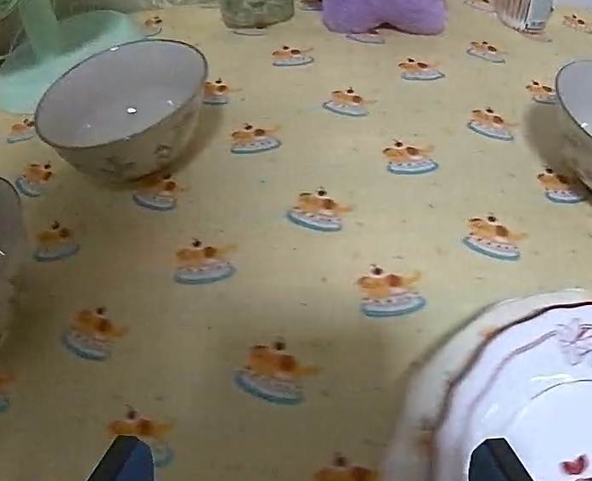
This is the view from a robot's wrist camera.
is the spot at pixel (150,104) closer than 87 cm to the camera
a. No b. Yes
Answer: b.
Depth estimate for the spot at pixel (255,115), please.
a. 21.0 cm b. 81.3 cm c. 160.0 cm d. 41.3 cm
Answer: d.
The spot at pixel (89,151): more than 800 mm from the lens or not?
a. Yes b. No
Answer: b.
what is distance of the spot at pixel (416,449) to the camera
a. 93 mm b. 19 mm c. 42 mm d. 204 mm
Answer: d.
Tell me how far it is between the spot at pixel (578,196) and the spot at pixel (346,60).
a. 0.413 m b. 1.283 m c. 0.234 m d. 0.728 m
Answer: c.
